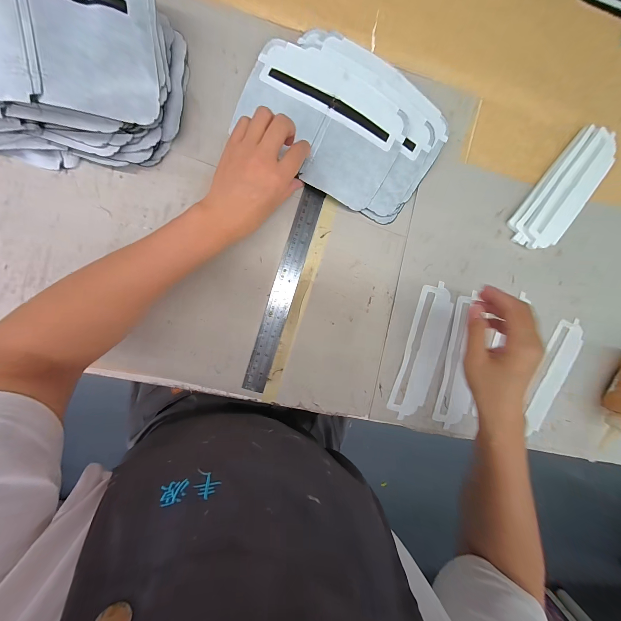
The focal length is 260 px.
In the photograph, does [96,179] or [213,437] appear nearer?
[213,437]

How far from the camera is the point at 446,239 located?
0.356m

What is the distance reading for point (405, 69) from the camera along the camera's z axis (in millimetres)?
332

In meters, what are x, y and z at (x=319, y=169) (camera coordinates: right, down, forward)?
(0.011, -0.172, 0.320)

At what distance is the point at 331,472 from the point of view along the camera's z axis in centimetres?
26.1

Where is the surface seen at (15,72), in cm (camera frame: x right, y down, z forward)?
(-24.5, -19.7, 21.7)

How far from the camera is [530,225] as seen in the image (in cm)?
35.4

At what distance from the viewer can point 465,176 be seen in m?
0.358

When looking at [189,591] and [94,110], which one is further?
[94,110]

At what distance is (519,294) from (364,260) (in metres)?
0.229

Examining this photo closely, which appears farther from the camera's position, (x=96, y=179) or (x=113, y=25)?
(x=96, y=179)

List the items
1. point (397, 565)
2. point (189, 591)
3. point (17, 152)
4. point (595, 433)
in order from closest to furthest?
point (189, 591)
point (397, 565)
point (17, 152)
point (595, 433)

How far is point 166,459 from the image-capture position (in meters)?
0.210

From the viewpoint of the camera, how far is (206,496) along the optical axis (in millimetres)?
182

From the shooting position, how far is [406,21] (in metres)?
0.327

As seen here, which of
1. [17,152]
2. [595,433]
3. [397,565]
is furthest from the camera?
[595,433]

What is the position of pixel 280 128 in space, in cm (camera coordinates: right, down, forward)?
(-2.9, -17.5, 25.3)

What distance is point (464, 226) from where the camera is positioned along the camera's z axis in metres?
0.358

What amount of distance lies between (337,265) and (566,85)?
411 mm

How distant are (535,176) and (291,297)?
37.8 centimetres

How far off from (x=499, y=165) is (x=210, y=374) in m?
0.480

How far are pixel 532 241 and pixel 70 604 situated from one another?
528 mm

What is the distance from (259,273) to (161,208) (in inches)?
5.54
